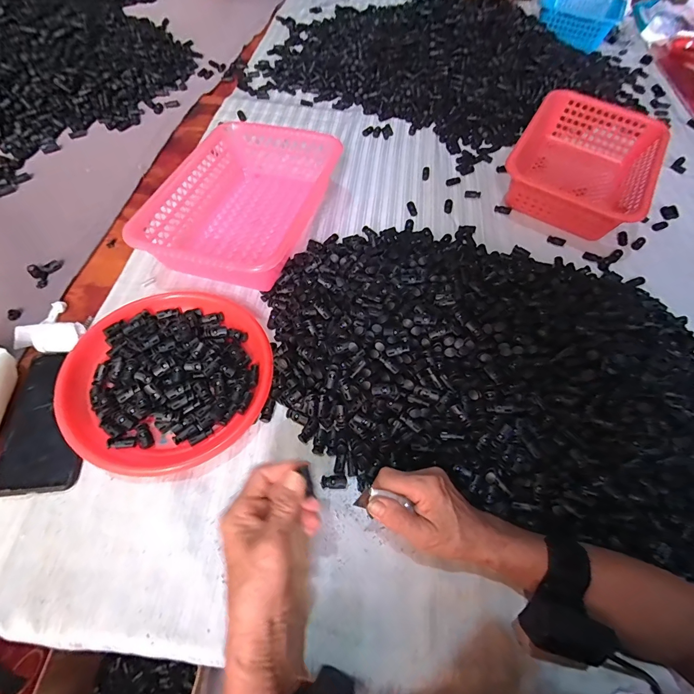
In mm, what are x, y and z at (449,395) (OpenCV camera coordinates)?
(110, 52, 400)

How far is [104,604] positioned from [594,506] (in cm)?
47.2

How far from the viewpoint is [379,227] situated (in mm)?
601

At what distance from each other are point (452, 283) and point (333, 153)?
299 millimetres

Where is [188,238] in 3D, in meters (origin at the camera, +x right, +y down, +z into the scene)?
(-0.235, -0.161, 0.550)

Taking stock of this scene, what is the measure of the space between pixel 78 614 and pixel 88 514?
8.5 cm

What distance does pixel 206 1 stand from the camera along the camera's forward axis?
1039 millimetres

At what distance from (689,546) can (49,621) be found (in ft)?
2.009

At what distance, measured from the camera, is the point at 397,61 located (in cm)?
78.6

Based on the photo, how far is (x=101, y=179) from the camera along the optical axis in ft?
2.037

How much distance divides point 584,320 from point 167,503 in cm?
51.3

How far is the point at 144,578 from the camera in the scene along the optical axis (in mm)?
348

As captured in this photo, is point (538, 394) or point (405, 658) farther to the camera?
point (538, 394)

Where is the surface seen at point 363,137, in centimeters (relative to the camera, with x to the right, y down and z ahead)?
(3.2, -40.9, 72.7)

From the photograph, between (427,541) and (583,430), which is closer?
(427,541)

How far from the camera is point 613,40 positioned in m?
1.017

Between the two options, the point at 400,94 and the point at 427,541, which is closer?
the point at 427,541

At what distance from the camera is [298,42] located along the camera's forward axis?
36.50 inches

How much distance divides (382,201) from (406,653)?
603 millimetres

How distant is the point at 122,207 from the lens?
594mm

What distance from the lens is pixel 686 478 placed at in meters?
0.392

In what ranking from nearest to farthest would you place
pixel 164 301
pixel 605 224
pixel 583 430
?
pixel 583 430 < pixel 164 301 < pixel 605 224

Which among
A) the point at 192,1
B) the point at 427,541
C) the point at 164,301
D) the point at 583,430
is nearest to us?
the point at 427,541
